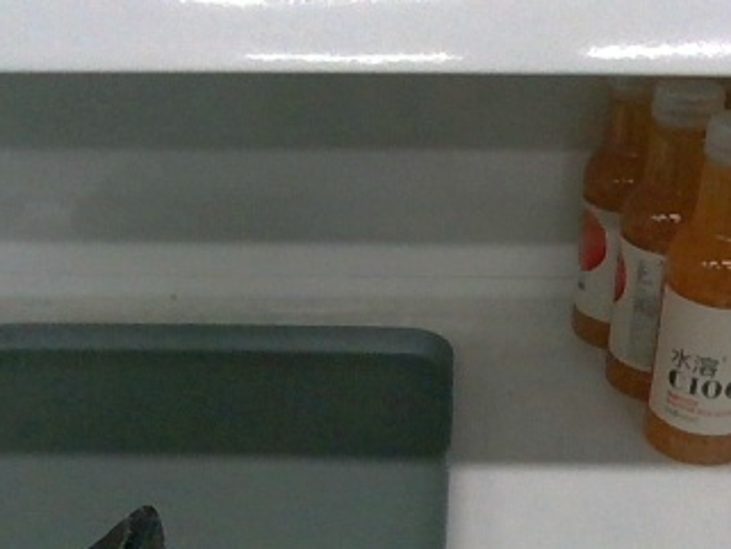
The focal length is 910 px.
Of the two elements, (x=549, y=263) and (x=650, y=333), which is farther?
(x=549, y=263)

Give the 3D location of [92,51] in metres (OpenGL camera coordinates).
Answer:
(-0.082, 0.067, -0.288)

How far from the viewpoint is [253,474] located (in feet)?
1.697

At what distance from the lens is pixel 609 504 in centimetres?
48.2

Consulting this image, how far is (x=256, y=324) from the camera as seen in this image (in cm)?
66.1

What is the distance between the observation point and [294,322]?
2.183 feet

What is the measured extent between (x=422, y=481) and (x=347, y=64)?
0.951ft

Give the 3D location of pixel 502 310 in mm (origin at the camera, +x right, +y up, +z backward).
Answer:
(99, -27, -658)

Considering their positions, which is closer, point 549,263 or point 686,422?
point 686,422

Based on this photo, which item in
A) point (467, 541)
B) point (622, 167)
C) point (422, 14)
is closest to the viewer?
point (422, 14)

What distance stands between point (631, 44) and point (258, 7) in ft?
0.369

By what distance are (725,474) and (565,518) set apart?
3.99 inches

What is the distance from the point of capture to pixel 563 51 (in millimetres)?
278

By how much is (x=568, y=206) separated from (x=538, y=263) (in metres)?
0.048

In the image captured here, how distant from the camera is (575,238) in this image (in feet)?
2.138

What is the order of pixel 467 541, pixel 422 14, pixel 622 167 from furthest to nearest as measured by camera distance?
1. pixel 622 167
2. pixel 467 541
3. pixel 422 14

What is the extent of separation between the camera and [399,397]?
1.915 ft

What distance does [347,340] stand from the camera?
639mm

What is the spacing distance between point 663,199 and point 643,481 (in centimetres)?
16.6

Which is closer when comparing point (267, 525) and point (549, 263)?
point (267, 525)

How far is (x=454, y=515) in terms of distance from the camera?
479 mm

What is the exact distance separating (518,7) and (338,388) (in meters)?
0.364

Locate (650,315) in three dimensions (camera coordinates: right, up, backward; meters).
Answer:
(0.172, -0.025, -0.541)
